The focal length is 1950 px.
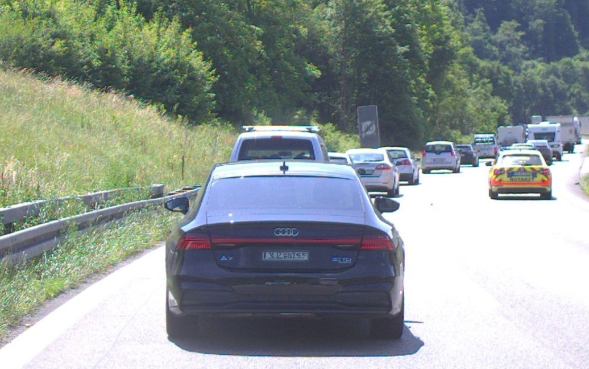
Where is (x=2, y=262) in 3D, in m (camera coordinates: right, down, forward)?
(-2.66, 0.71, 17.67)

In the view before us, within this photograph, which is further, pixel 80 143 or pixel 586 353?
pixel 80 143

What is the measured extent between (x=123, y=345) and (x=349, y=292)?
2.05 metres

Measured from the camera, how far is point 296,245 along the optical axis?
46.4ft

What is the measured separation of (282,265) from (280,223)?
0.99ft

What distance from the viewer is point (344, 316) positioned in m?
14.3

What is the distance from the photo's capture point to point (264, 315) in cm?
1413

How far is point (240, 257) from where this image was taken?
46.9ft

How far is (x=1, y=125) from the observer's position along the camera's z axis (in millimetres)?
49335

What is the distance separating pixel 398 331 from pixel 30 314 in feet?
11.1

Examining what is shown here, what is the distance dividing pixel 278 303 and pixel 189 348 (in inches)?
43.4

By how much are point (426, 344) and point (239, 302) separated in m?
1.77

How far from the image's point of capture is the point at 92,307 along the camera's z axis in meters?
18.6

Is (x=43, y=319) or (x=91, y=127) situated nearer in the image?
(x=43, y=319)

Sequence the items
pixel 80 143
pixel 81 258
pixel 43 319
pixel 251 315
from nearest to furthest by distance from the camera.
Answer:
pixel 251 315 → pixel 43 319 → pixel 81 258 → pixel 80 143

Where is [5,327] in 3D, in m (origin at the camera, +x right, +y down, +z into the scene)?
(-2.17, 1.07, 14.60)

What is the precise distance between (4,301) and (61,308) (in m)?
3.89

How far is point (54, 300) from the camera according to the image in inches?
715

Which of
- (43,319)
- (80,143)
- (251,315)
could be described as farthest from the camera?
(80,143)

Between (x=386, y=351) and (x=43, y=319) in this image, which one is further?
(x=43, y=319)

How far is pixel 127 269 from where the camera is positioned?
78.7 ft

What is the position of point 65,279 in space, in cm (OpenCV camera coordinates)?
(-231, 96, 1958)

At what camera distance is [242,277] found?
14164 mm
